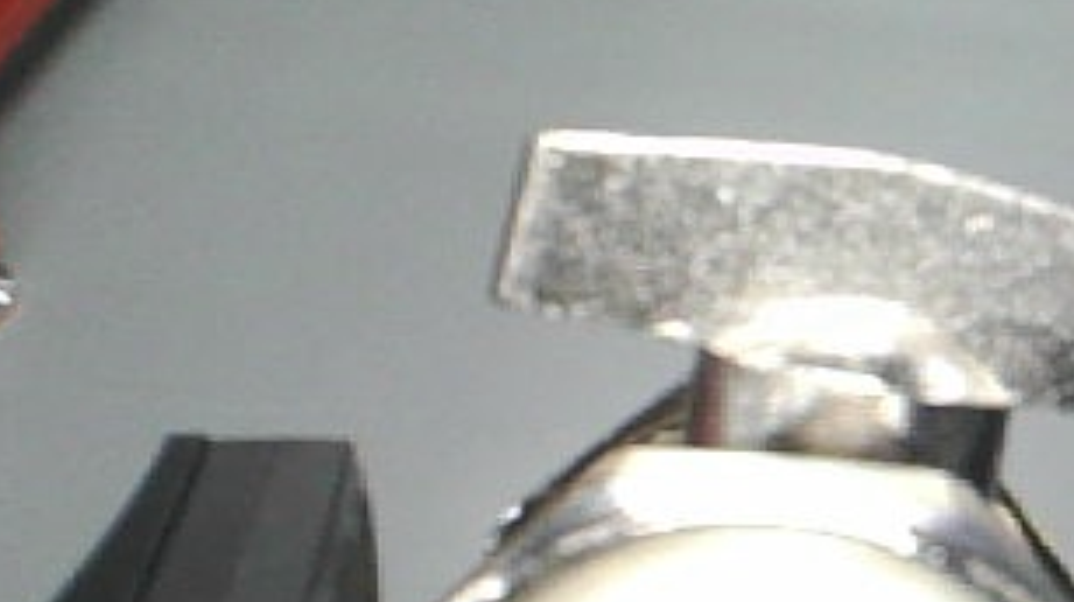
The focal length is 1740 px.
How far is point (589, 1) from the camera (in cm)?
204.9
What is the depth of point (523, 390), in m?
1.570
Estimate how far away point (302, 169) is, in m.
1.789
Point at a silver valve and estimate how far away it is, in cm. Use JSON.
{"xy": [876, 302], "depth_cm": 11.5}
